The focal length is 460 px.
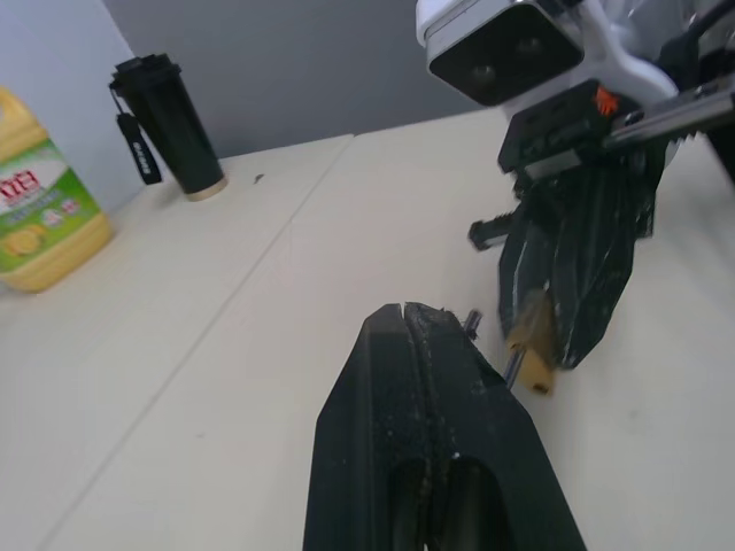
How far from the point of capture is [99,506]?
10.38 inches

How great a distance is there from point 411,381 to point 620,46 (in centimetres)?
16.0

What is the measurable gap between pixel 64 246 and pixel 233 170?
0.264 metres

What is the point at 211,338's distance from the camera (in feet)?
1.212

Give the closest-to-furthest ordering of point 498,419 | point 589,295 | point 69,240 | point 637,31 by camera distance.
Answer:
1. point 498,419
2. point 589,295
3. point 637,31
4. point 69,240

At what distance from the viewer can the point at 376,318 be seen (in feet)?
0.275

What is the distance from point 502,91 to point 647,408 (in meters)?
0.162

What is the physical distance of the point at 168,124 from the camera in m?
0.597

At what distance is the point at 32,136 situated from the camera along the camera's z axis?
54.6 centimetres

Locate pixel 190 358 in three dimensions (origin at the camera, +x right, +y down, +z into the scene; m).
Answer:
(-0.139, 0.063, 0.355)

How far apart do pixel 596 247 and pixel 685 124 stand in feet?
0.169

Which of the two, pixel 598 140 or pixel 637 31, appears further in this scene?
pixel 637 31

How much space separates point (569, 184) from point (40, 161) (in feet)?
2.046

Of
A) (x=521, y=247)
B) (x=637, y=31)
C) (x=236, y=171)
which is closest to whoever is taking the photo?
(x=521, y=247)

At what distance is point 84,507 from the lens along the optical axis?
10.48 inches

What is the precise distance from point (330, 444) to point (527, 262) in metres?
0.102

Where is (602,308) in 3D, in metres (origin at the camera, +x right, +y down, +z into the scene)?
(0.065, 0.008, 0.126)

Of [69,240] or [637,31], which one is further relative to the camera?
[69,240]

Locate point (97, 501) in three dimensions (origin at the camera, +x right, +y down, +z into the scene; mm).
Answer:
(-161, 133, 268)

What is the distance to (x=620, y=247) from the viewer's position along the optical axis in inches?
5.49

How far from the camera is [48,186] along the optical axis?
0.558 metres

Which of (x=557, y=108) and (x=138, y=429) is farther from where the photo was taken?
(x=138, y=429)

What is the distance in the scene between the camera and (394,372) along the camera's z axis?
6.9 centimetres
